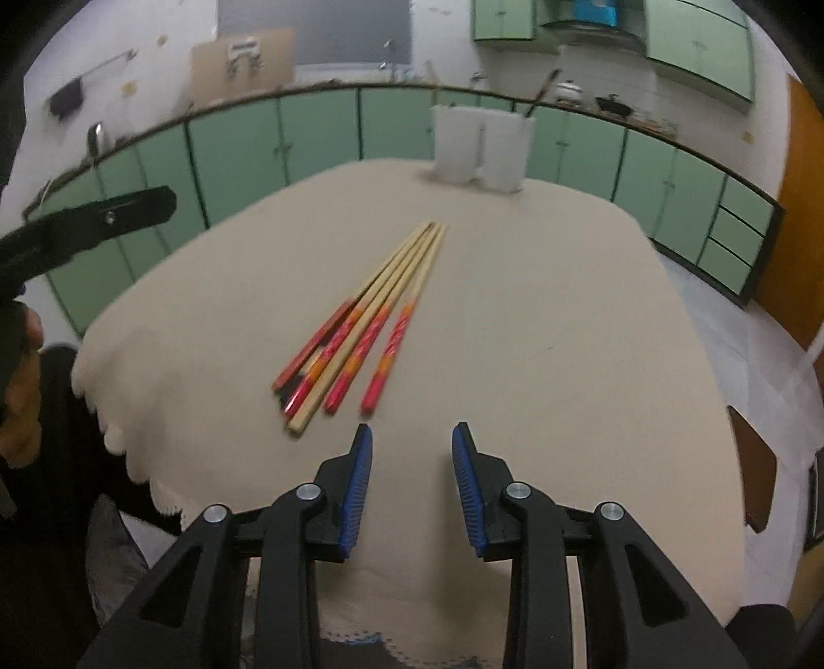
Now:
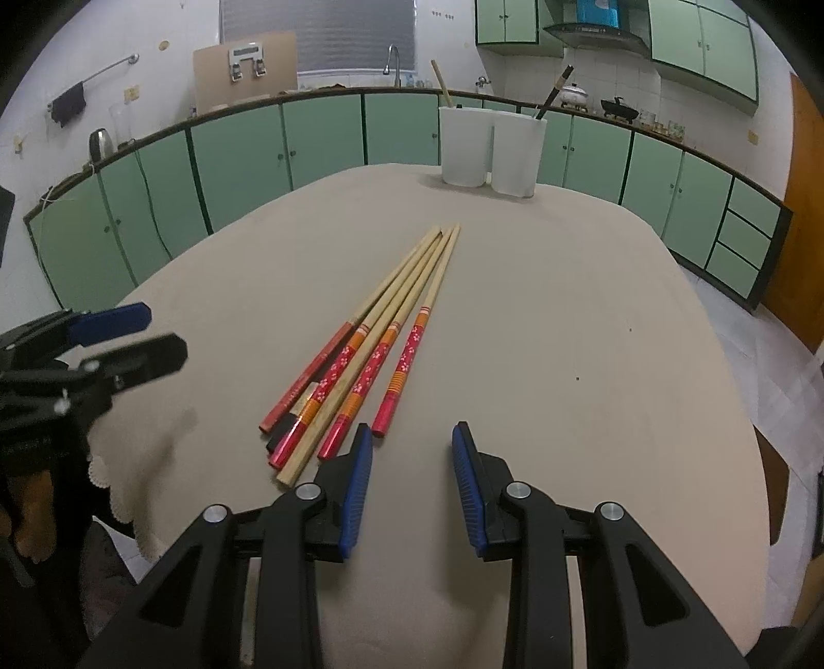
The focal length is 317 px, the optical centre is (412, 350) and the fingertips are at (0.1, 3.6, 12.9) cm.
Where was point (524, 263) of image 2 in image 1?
[508, 254]
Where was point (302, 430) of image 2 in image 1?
[310, 386]
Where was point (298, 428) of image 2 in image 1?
[306, 385]
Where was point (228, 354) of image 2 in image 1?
[239, 330]
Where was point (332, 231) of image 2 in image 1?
[330, 225]
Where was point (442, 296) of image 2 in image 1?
[431, 284]
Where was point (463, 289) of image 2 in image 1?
[449, 278]
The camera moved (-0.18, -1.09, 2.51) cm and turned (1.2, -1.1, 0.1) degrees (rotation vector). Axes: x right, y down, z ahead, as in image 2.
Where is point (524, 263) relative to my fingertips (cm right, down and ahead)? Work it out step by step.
Match in image 1: (508, 254)
Lens distortion: too large to triangulate
Depth by eye ≈ 25.0 cm
Right of the camera ≈ 9.5 cm
Down from the camera ≈ -7.4 cm
From the fingertips = (right, down, depth) - fingertips = (9.5, -7.4, 25.0) - (0.1, 3.6, 12.9) = (9.4, -11.0, 12.1) cm
Would closing now pinch that exact spot? no
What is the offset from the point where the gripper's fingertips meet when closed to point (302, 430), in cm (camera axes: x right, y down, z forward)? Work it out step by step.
Match in image 1: (310, 386)
Lens distortion: too large to triangulate
Depth by eye ≈ 12.9 cm
Right of the camera ≈ -4.8 cm
Down from the camera ≈ 3.5 cm
From the fingertips = (right, down, depth) - fingertips = (-4.8, 3.5, 12.9) - (0.1, 3.6, 12.9) = (-4.9, -0.1, 0.0) cm
Would closing now pinch that exact spot? maybe
